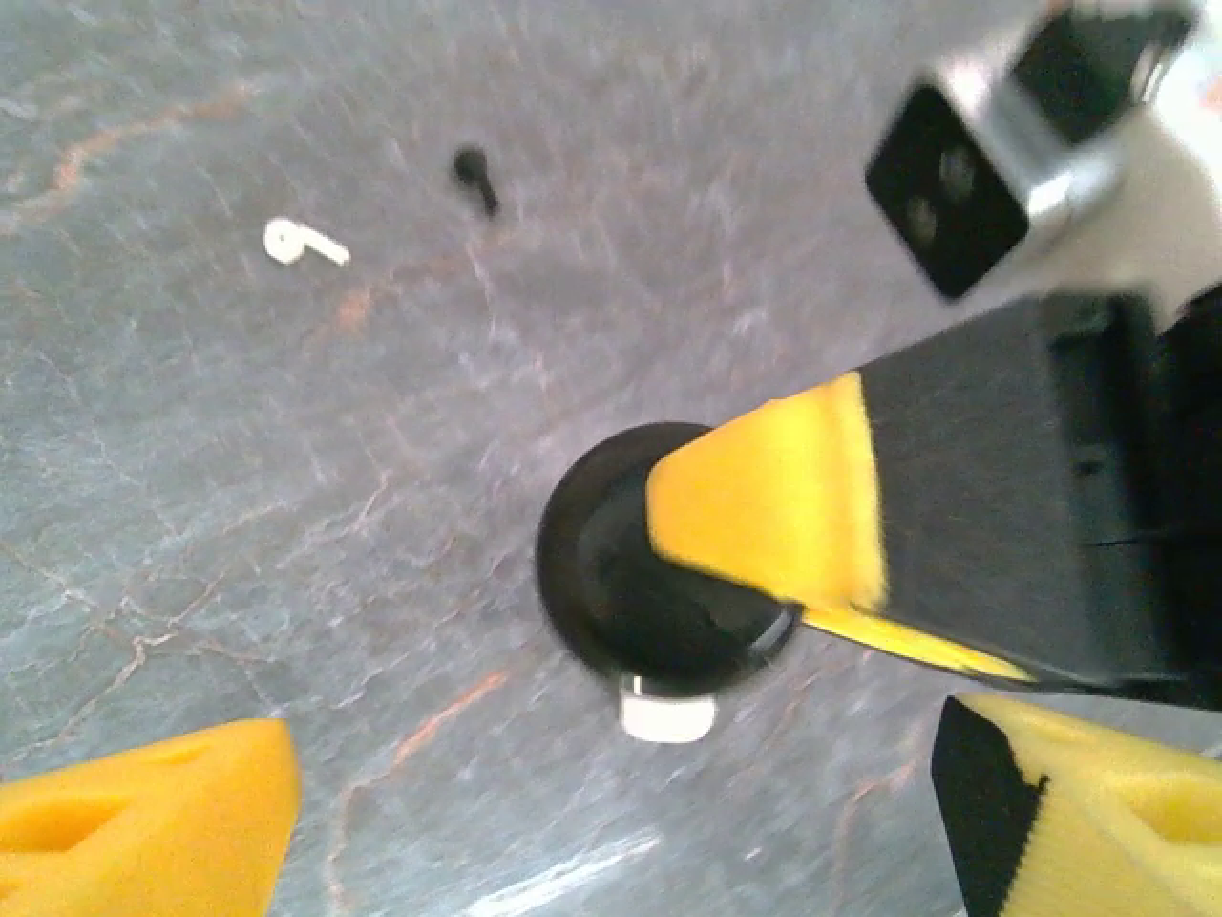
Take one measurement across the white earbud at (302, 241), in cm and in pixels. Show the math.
True span ≈ 2.9 cm
Edge pixels: (264, 240), (338, 243)
Span in pixels = sqrt((338 - 264)^2 + (243 - 240)^2) = 74 px
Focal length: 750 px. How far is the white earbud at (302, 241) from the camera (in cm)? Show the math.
Depth = focal length * true span / span in pixels = 750 * 2.9 / 74 = 29.4 cm
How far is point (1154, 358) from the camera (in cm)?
11.7
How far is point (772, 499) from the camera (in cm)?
11.3
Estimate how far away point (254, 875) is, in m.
0.08
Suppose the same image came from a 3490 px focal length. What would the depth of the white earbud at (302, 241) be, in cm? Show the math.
Depth = focal length * true span / span in pixels = 3490 * 2.9 / 74 = 136.8 cm
